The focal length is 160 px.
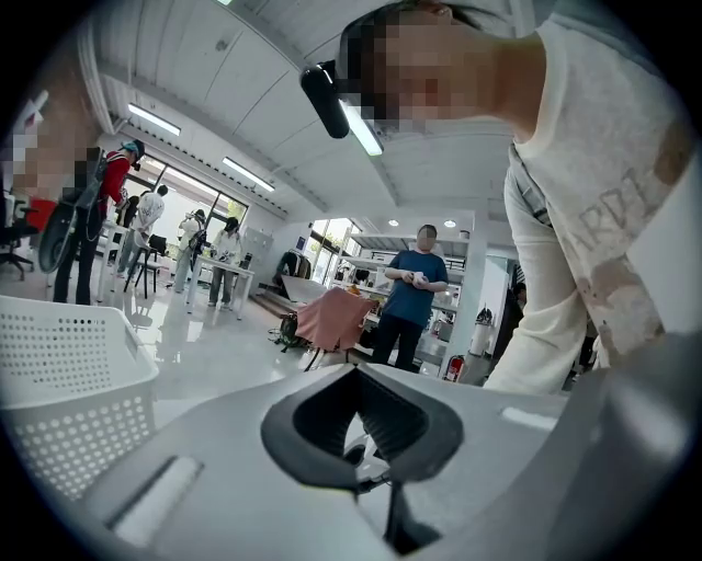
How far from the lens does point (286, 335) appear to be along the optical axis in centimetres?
193.4

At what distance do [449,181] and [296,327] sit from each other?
305.5cm

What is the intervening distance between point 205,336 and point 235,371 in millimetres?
692

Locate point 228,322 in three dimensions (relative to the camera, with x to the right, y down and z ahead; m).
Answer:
(-1.771, 0.579, 2.003)

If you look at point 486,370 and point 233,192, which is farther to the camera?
point 233,192

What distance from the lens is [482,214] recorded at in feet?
6.81

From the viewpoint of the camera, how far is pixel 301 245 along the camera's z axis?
5.68 m

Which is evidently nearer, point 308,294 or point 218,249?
point 218,249

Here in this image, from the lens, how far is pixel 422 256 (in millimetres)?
1555

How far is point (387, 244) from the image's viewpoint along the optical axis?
2792 millimetres

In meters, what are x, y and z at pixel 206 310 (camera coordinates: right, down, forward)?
(-2.253, 0.439, 2.045)

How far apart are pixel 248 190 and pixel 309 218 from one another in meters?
1.99

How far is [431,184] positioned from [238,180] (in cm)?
462.2

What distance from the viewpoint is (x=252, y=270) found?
13.856ft

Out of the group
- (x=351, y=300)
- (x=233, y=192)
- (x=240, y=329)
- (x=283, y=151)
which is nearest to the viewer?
(x=351, y=300)

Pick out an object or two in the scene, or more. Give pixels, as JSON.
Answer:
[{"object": "basket wall", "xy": [67, 382]}]

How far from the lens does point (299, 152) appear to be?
233.4 cm

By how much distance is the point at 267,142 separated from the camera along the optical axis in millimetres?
2151
